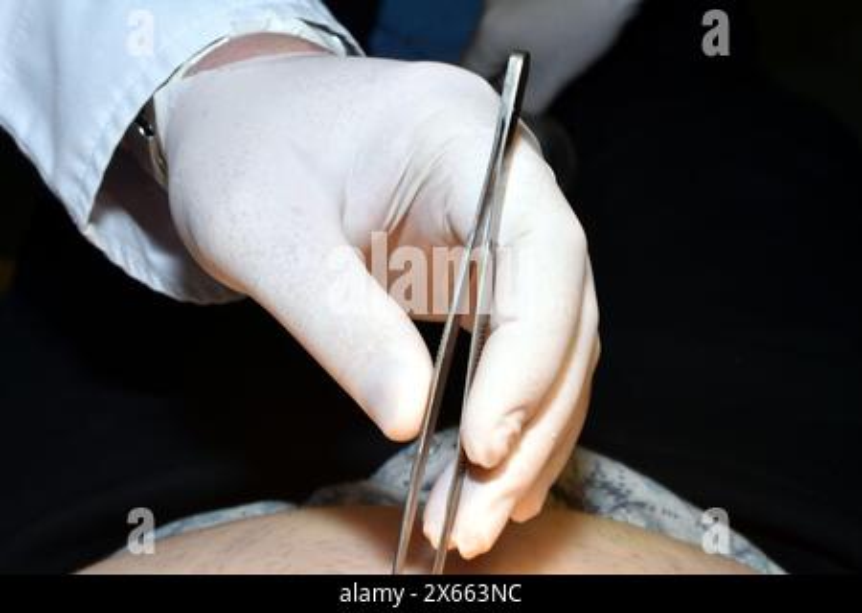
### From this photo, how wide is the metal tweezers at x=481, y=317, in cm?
1.2 centimetres.

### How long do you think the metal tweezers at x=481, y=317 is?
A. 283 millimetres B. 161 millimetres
B.

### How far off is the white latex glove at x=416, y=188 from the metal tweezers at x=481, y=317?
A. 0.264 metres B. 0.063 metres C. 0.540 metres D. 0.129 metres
B.

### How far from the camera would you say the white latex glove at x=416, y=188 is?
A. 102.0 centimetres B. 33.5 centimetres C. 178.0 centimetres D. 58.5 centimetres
D.

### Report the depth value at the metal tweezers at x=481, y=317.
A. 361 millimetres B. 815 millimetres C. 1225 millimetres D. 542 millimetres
D.

